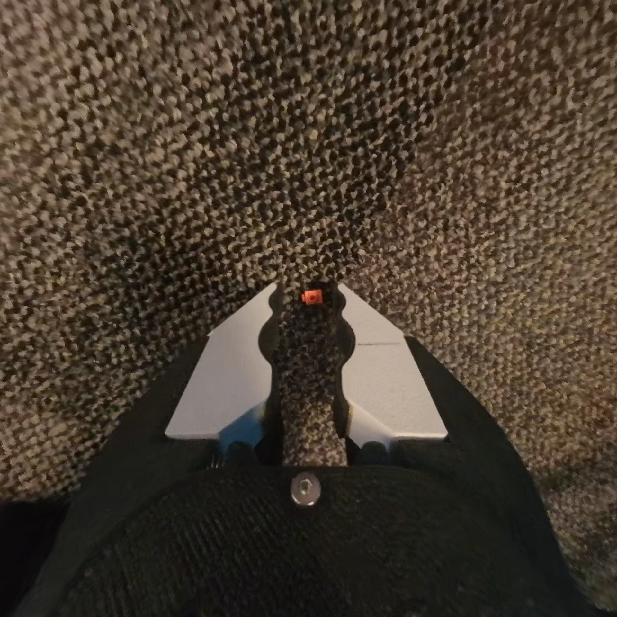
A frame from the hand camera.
What's the distance to pixel (440, 21) from the camera position?
Answer:
0.130 m.
What's the depth to pixel (158, 370)?
Answer:
0.162 m.
depth from camera for pixel (252, 56)
Answer:
0.127 m.
Next: pixel (344, 408) or pixel (347, 227), which is closer to the camera?
Answer:
Pixel (344, 408).
Compute the depth of pixel (74, 65) in camera coordinates.
Answer:
0.122 m.
What's the range from the camera to pixel (154, 50)?
Answer:
0.123 m.
distance pixel (344, 408) and pixel (74, 65)
Answer:
0.193 m.
